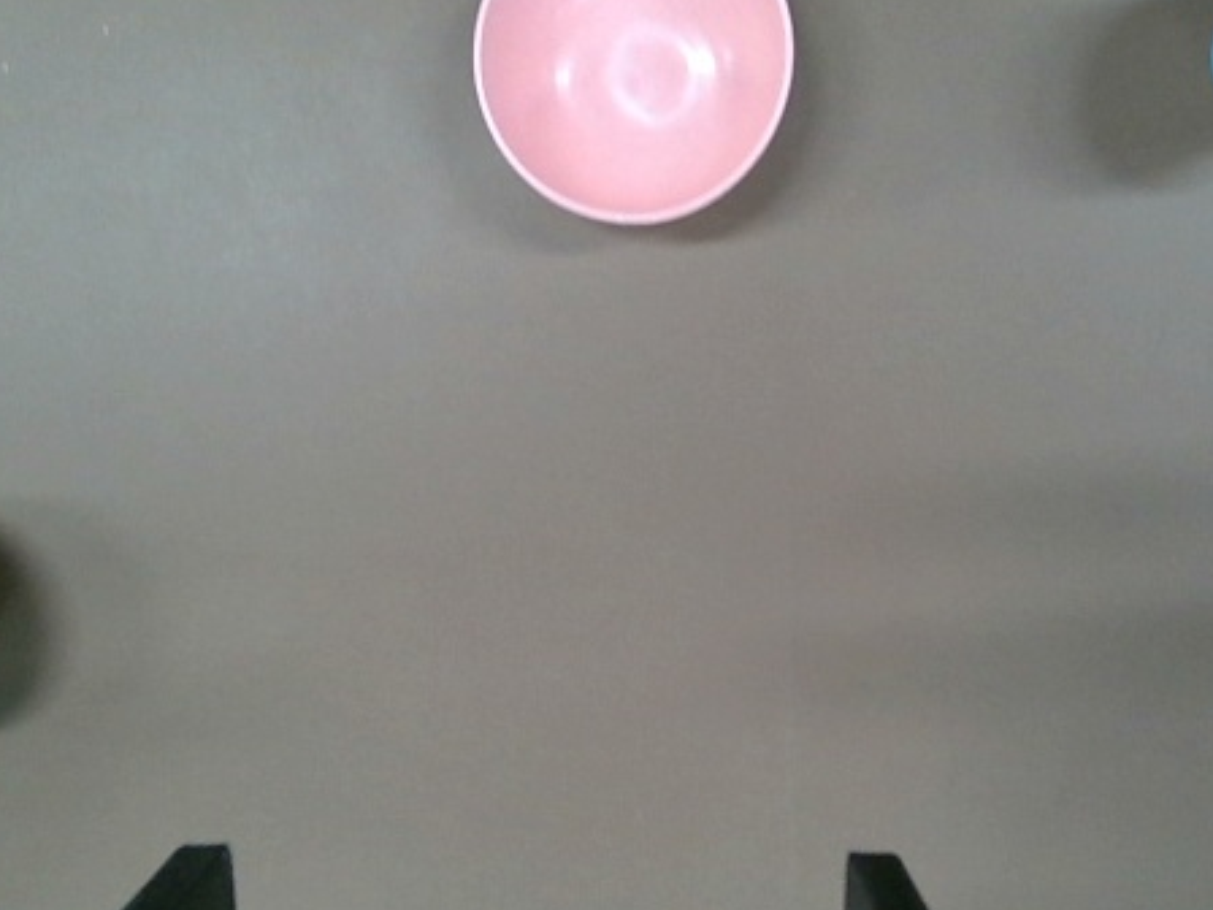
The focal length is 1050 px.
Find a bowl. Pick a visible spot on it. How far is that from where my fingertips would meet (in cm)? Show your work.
Where the fingertips would meet: pixel (549, 876), depth: about 16.4 cm
Bowl: pixel (632, 31), depth: about 47.7 cm
Forward = object depth - fingertip depth = 47.7 - 16.4 = 31.3 cm
Right of the fingertips: about 1.7 cm
Down from the fingertips: about -27.1 cm
Straight-line distance = sqrt(forward^2 + right^2 + down^2) = sqrt(31.3^2 + 1.7^2 + (-27.1)^2) = 41.4 cm
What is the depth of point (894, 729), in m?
0.54
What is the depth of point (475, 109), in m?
0.51
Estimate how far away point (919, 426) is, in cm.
51.3
